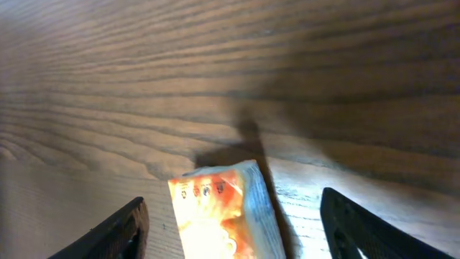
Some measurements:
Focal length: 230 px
Question: What's the approach-axis offset to the snack packet from the fingertips? Reply in plain English.
Answer: The forward offset of the snack packet from the gripper's fingertips along the tool axis is 12 mm.

